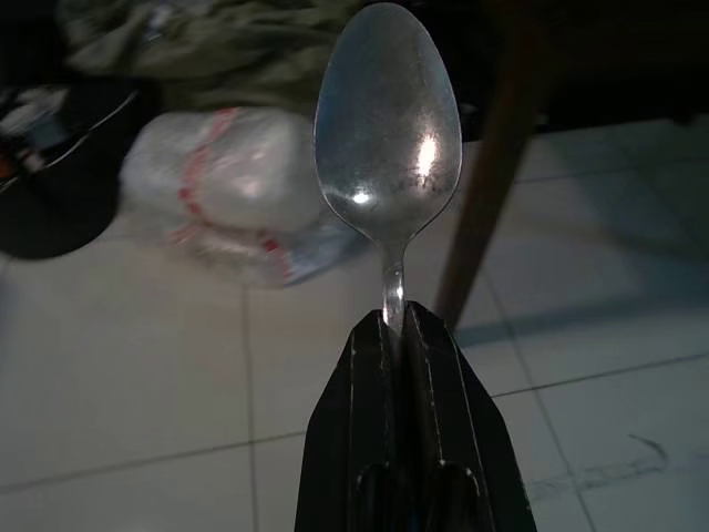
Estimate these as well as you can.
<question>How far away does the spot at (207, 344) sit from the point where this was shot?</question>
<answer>I'd say 36.7 inches.</answer>
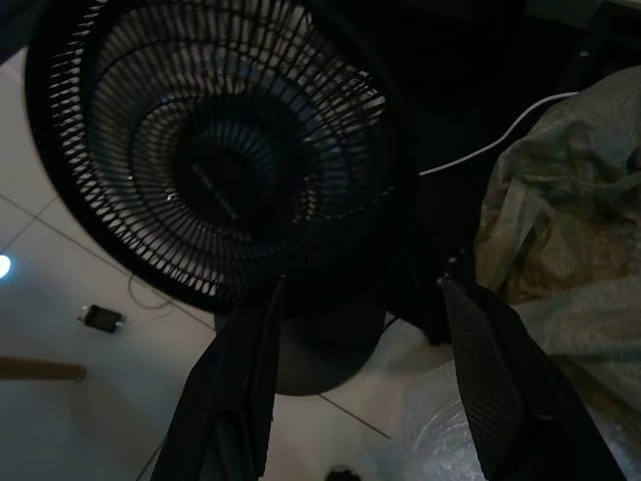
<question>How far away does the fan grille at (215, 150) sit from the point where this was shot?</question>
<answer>I'd say 12.5 inches.</answer>
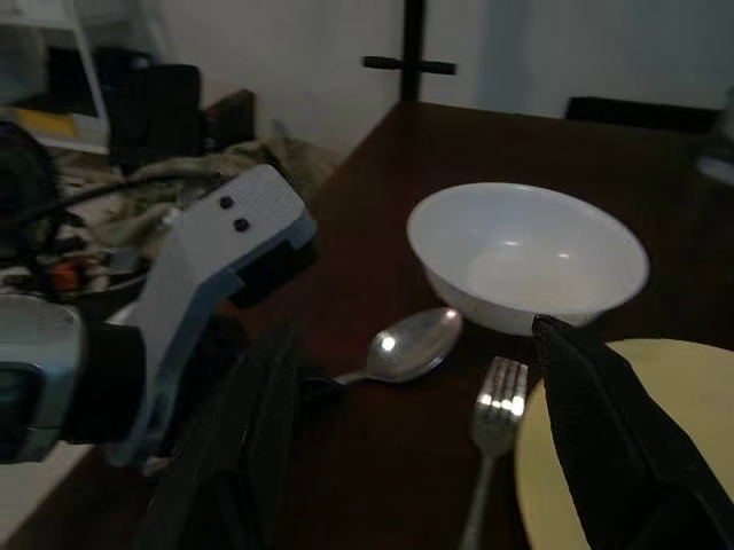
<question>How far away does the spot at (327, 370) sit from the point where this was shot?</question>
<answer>I'd say 11.0 inches.</answer>
